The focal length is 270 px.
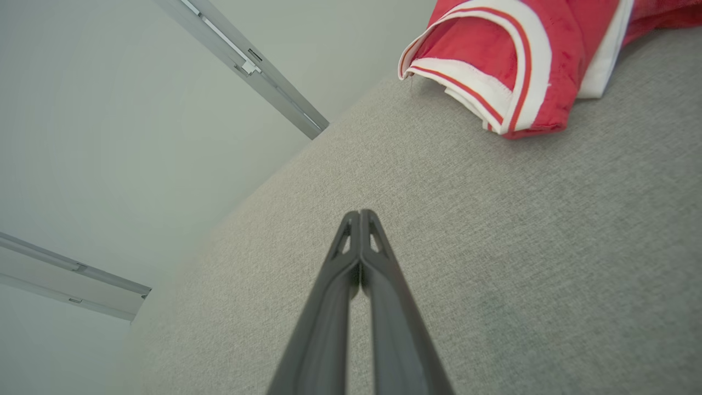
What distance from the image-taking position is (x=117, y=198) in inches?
28.37

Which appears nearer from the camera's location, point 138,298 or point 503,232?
point 503,232

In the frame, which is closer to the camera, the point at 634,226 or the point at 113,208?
the point at 634,226

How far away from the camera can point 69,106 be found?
55.6 cm

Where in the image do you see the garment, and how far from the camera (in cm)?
(510, 61), 17.6 cm

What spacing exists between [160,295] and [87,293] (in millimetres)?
663

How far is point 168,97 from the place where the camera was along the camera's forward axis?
1.905ft

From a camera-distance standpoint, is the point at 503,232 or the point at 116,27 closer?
the point at 503,232

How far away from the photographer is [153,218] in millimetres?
782

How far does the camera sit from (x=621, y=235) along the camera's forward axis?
0.405 feet

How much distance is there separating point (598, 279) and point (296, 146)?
26.63 inches

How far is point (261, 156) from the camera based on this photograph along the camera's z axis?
2.356ft

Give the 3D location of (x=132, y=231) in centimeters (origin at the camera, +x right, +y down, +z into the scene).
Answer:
(-66.4, 10.7, 80.5)

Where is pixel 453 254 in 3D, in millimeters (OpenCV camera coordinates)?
(65, 37, 169)

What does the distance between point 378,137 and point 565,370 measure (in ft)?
0.757

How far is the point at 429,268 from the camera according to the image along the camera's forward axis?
0.175 m

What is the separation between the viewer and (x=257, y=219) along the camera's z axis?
379mm

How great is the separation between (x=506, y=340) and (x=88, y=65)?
794 mm
